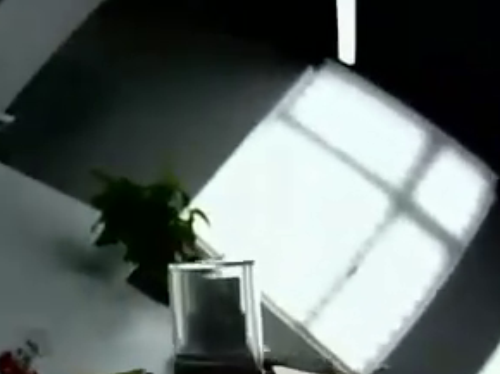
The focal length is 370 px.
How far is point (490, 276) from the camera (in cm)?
179.2
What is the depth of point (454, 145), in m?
2.091
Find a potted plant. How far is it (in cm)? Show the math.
Location: (150, 219)
Opposite edges: (98, 236), (196, 239)
Size in the image = sqrt((196 - 98)^2 + (239 - 236)^2) = 98 px
Physical size ≈ 30.1 cm
Depth = focal length * physical size / size in the image = 370 * 30.1 / 98 = 113.6 cm
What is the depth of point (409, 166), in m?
2.198
